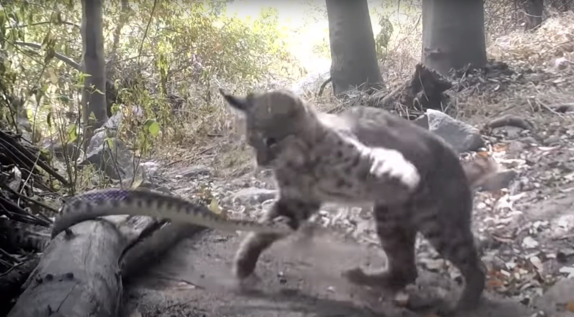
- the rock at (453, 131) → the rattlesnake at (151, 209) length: 3.2 ft
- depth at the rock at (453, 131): 8.7 ft
